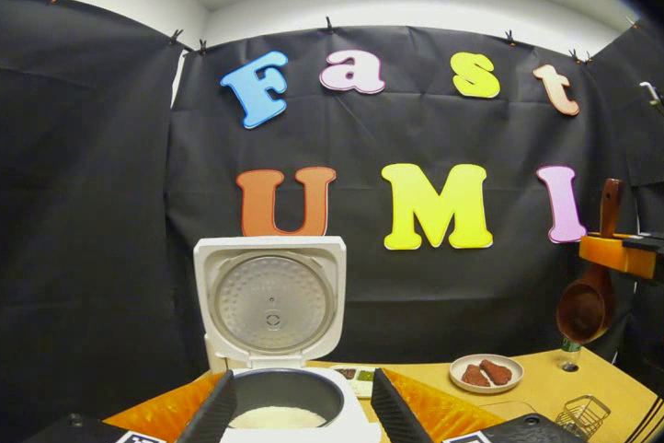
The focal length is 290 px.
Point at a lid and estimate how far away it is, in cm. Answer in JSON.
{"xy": [269, 277], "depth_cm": 42.4}
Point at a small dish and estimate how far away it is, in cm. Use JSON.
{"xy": [466, 360], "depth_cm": 65.0}
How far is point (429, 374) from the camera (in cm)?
65.0
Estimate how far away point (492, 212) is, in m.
0.77
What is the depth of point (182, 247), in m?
0.89
